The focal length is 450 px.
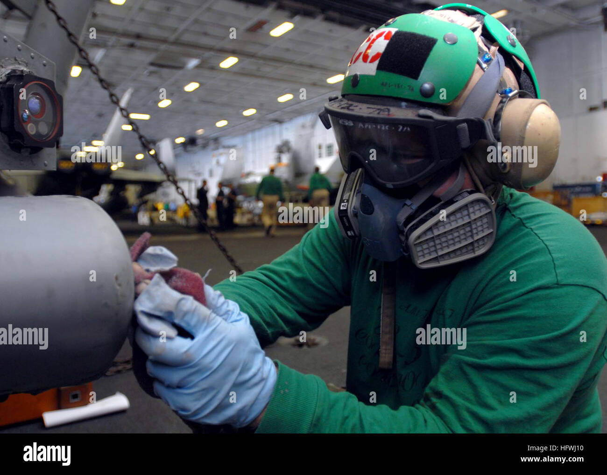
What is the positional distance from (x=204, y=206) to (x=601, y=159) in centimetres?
1298

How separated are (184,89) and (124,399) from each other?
18.8 metres

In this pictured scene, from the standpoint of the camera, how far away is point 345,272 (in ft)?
4.33

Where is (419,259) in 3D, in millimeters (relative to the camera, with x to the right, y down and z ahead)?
(250, 47, 970)

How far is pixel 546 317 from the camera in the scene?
80 cm

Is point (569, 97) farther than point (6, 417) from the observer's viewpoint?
Yes

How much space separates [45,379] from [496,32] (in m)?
1.12

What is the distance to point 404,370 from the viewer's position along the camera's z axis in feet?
3.53

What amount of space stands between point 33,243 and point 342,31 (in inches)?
557

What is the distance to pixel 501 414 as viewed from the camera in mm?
767

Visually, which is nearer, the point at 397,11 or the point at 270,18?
the point at 397,11

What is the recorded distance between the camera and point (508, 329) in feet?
2.69

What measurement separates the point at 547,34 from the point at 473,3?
5153mm

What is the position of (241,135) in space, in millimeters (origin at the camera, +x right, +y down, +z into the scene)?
(-4202, -6962, 30453)

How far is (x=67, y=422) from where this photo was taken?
2.31 metres

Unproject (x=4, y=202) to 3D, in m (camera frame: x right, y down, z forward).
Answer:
(-0.43, -0.05, 0.65)

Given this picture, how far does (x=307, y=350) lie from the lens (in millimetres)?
3355

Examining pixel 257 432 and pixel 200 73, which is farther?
pixel 200 73

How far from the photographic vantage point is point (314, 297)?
4.25ft

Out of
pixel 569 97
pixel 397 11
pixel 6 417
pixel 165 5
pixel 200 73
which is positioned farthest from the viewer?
pixel 200 73

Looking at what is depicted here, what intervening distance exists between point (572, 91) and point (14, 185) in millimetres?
16929

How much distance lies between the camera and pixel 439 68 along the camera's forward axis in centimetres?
91

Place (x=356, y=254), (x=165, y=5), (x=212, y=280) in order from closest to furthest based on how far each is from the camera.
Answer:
1. (x=356, y=254)
2. (x=212, y=280)
3. (x=165, y=5)
